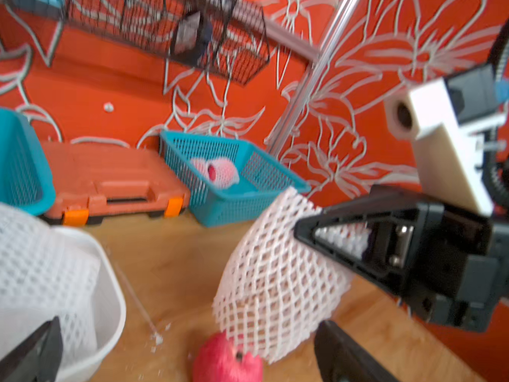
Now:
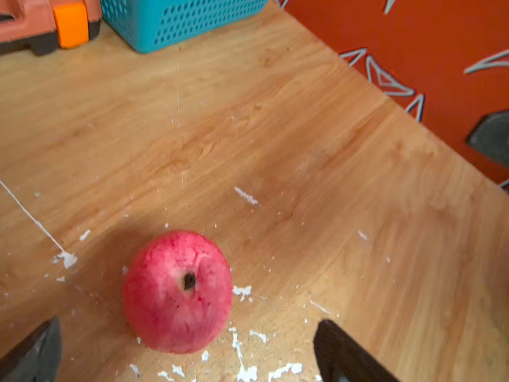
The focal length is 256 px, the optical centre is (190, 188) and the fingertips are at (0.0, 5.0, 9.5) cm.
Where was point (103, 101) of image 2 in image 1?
[181, 250]
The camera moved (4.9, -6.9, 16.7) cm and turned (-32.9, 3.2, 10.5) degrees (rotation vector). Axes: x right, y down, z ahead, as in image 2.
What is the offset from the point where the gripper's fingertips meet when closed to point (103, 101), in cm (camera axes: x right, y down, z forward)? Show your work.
In image 1: (181, 250)
Lens distortion: small
Without the rotation = (181, 250) rotated by (32.9, -3.2, -10.5) degrees = (164, 101)
Disparity in x = 164 - 103 = 61 px
Pixels from centre = 164 - 190 = -26 px
Depth = (focal length * move right - pixels from centre * move ahead) / disparity = (256 * 4.9 - (-26) * 16.7) / 61 = (1254.4 - (-434.2)) / 61 = 1688.6 / 61 = 27.7 cm
Right of the camera ≈ -9.5 cm
Down from the camera ≈ -8.8 cm
Offset = (right, down, depth) - fingertips = (-9.5, -8.8, 27.7) - (0.0, 5.0, 9.5) = (-9.5, -13.8, 18.2) cm
Would the fingertips close on that exact spot? no
